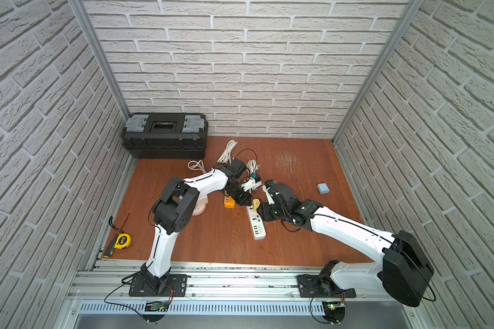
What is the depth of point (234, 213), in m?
0.944
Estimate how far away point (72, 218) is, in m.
0.748
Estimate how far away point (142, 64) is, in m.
0.932
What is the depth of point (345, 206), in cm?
96.8
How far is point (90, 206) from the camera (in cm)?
84.8
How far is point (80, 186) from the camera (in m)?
0.789
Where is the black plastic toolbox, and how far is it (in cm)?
(144, 135), 100.5 cm
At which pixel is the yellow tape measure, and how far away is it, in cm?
(121, 241), 83.6 cm
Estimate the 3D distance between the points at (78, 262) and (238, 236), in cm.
62.0
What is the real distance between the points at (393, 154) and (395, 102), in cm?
20.6
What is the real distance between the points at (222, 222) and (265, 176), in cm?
33.1
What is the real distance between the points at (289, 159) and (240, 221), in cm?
45.7
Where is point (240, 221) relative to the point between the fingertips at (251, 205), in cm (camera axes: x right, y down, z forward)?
-4.9, 6.9, -0.9
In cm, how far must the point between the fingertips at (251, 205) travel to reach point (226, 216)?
11.9
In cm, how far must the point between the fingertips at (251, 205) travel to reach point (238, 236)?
14.2
